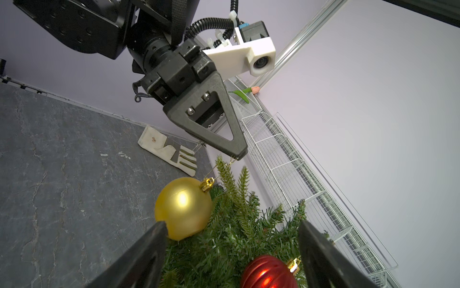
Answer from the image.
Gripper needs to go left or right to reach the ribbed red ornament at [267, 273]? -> right
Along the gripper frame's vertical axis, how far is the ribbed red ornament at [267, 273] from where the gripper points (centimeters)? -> 8.6 down
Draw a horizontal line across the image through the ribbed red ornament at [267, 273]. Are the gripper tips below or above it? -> above
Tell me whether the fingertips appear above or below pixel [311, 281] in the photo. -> above
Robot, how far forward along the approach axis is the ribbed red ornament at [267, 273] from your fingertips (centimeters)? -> 2.2
